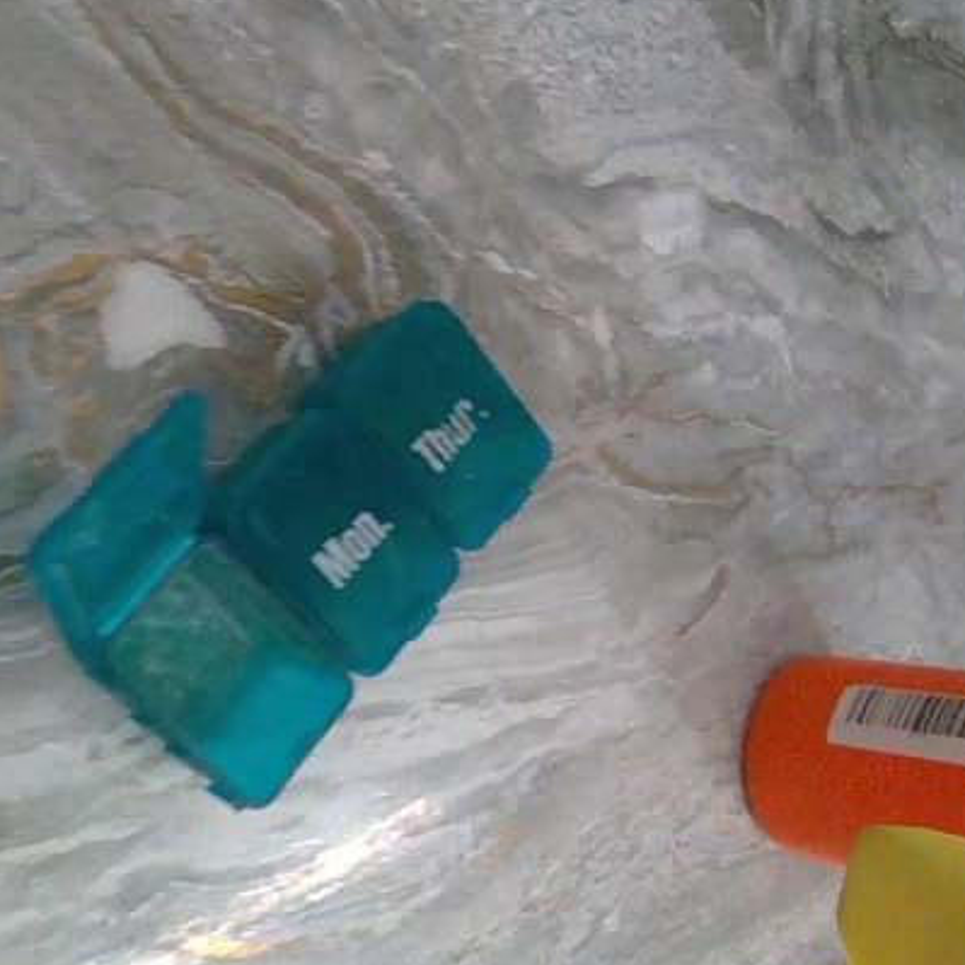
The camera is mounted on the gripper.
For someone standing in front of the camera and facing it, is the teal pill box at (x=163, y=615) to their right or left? right
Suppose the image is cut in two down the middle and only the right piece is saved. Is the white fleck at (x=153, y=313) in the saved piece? no
